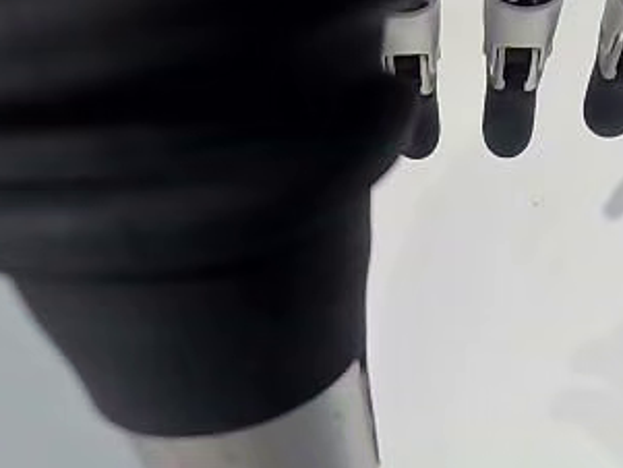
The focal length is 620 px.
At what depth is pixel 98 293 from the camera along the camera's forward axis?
0.193ft

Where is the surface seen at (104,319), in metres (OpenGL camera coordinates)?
(-0.018, -0.008, -0.060)

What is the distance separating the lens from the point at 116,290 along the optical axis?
5.8 centimetres

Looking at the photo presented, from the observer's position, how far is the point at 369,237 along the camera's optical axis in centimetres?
6.6

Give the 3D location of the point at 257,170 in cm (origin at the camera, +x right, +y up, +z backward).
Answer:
(-0.4, 0.5, -5.3)

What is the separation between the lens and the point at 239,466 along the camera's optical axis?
2.59 inches

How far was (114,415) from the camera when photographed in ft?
0.224

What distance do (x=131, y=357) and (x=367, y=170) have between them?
28mm

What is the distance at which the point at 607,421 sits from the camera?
0.772 feet

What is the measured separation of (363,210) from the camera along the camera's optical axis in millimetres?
62

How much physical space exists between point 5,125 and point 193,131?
0.014m

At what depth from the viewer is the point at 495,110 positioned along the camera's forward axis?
6.34 inches

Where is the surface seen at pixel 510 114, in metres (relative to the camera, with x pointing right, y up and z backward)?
(0.052, 0.031, -0.159)

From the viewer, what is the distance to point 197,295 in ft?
0.190

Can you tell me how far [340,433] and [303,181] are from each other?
0.098ft

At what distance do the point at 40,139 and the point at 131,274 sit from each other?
1.2cm
